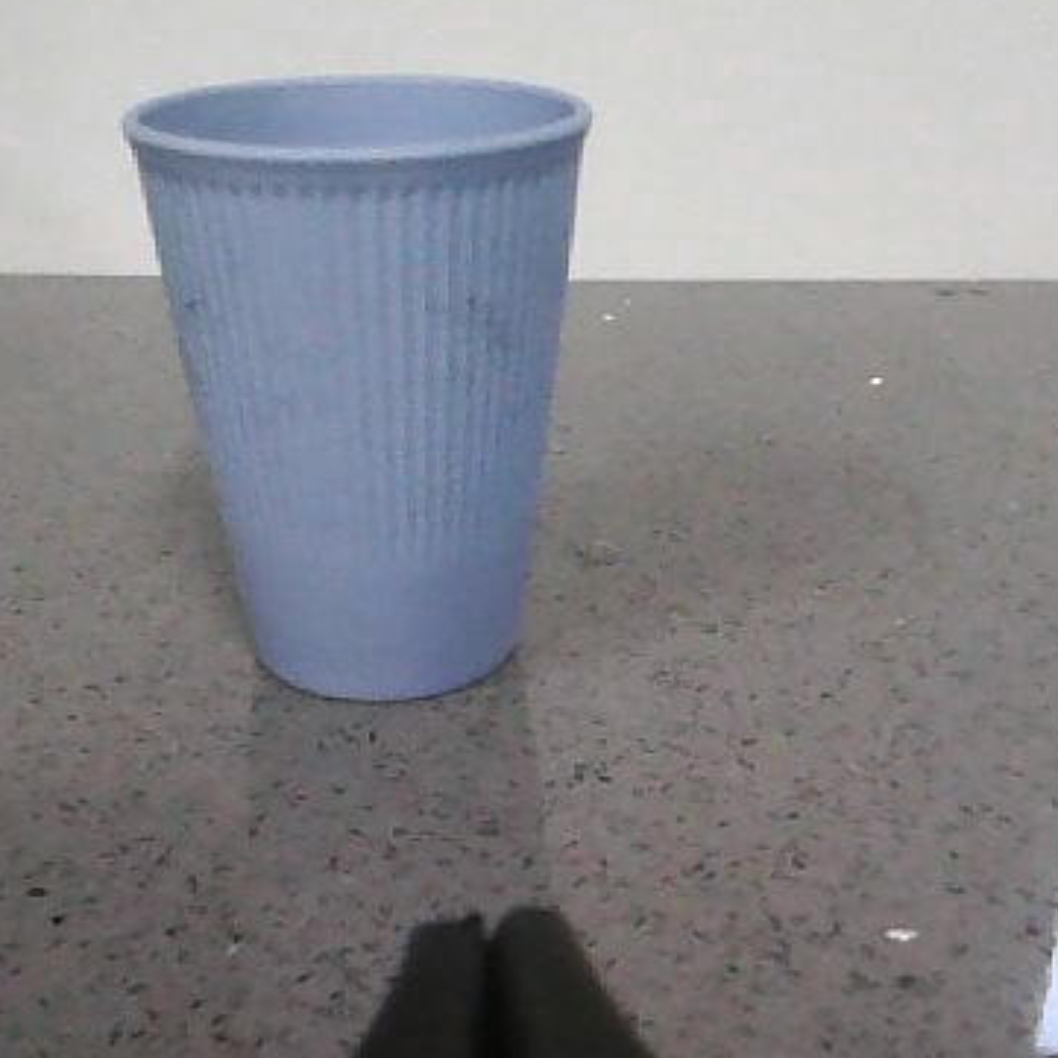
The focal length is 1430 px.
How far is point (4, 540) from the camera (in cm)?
35.3
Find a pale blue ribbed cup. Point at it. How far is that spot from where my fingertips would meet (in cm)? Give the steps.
Where the fingertips would meet: at (508, 1021), depth ≈ 11.7 cm
Pale blue ribbed cup: at (361, 230), depth ≈ 22.6 cm
Ahead = object depth − fingertip depth = 22.6 − 11.7 = 10.9 cm
Right of the fingertips ≈ -2.2 cm
Down from the fingertips ≈ -9.5 cm
Straight-line distance = √(ahead² + right² + down²) = √(10.9² + (-2.2)² + (-9.5)²) = 14.6 cm
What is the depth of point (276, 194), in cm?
22.4
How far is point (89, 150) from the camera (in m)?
0.552
